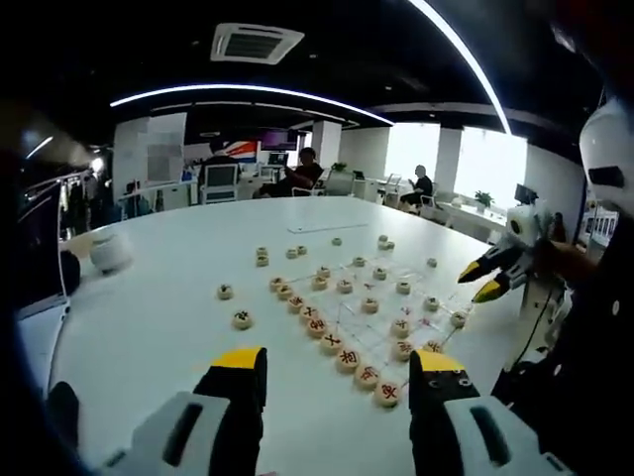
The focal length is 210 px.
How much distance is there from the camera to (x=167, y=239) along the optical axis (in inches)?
18.46

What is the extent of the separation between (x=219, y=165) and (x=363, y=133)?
188.24 inches

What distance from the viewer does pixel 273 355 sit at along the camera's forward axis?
0.690 ft

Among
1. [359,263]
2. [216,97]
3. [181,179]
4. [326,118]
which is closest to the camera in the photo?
[359,263]

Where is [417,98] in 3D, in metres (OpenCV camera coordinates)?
(1.689, -3.122, 3.018)

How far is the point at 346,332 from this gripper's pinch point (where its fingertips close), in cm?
14.2

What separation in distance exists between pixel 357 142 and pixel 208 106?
4.388 m

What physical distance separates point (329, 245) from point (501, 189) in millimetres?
4377

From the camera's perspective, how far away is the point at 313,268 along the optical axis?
411mm

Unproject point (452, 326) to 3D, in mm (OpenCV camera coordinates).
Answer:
(185, 109, 271)

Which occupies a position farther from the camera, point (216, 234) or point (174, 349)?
point (216, 234)

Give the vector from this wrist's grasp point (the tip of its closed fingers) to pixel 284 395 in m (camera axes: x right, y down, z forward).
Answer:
(-0.043, 0.083, 0.041)

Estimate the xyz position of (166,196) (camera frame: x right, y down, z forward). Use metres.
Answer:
(-2.342, -0.839, 2.182)

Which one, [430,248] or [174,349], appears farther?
[430,248]

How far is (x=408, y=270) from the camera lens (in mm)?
441

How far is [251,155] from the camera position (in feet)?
17.307

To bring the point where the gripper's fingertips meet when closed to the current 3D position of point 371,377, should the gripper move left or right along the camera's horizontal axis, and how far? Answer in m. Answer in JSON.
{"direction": "right", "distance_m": 0.043}

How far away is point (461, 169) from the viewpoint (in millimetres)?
3611

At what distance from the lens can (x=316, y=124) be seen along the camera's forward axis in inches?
217.56

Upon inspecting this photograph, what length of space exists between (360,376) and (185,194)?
3174mm

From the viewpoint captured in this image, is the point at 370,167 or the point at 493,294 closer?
the point at 493,294

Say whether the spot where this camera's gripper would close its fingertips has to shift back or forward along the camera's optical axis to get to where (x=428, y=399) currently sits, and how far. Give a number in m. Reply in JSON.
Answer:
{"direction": "back", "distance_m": 0.063}

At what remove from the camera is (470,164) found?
342.1 cm

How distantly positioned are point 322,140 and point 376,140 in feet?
5.271

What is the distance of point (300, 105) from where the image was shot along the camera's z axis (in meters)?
4.248

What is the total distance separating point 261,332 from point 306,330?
58 mm

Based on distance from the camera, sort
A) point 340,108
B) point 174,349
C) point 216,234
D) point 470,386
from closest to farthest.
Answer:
point 470,386, point 174,349, point 216,234, point 340,108
